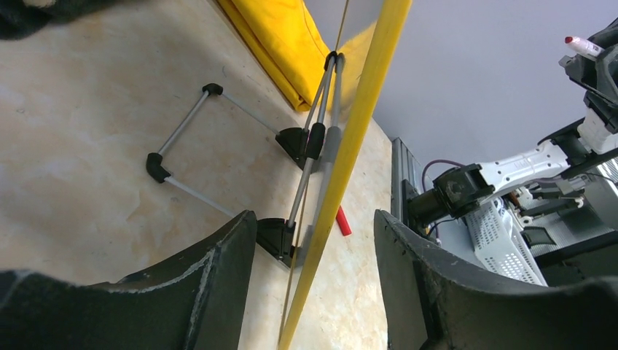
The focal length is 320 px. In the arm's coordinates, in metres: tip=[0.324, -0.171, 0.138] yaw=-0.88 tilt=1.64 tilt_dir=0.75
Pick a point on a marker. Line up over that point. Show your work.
Marker: pixel (582, 45)
Going straight down, the gripper lands at: (184, 301)
Error right in the picture ≈ 0.133 m
Error up in the picture ≈ 0.143 m
Picture right, in the arm's axes = (cos(yaw), sin(yaw)) = (cos(-0.88), sin(-0.88)) = (0.637, -0.771)
Picture up, in the arm's axes = (-sin(yaw), cos(yaw)) = (0.771, 0.637)
Move = error right × picture right + error up × picture up = 0.133 × (0.637, -0.771) + 0.143 × (0.771, 0.637) = (0.195, -0.011) m
Goal = tip + move = (0.324, -0.171) + (0.195, -0.011) = (0.519, -0.182) m
Distance to move = √(0.195² + (-0.011)²) = 0.195 m
Lined up before moving (within 0.02 m)? 0.195 ≥ 0.02, so no
